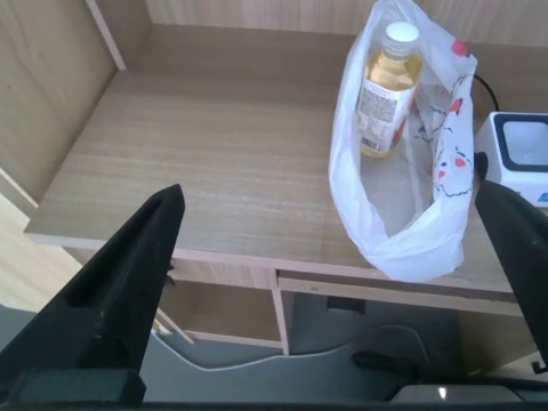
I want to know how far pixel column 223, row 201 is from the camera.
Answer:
Roughly 485 millimeters.
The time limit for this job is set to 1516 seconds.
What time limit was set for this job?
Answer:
The time limit for this job is 1516 seconds.
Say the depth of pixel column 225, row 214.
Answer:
Roughly 474 millimeters.
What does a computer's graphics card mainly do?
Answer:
Renders images for the display
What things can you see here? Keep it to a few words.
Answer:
Desk, plastic bag, bottle, white device, cable, gripper fingers
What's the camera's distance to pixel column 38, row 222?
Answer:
Roughly 481 millimeters.
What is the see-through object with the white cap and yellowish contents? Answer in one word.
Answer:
Bottle
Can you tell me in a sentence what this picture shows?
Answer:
A robot's or hand-held gripper's dark fingers reach over a light wooden desk where an open white plastic bag holds a bottle of yellowish liquid, with a white device at the right edge.
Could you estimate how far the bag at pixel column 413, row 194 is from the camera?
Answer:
Roughly 484 millimeters.
